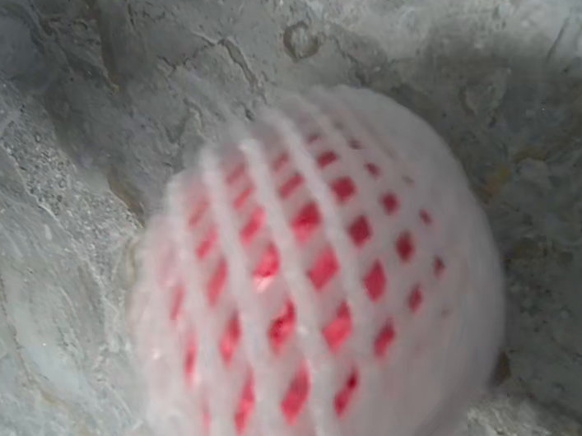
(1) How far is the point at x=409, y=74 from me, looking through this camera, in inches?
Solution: 6.7 in
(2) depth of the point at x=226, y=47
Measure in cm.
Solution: 20.3 cm
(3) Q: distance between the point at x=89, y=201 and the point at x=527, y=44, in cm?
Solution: 17.2 cm
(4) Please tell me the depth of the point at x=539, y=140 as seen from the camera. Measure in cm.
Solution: 15.3 cm
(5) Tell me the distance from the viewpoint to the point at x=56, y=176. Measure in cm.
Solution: 24.3 cm
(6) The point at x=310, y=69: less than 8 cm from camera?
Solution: no
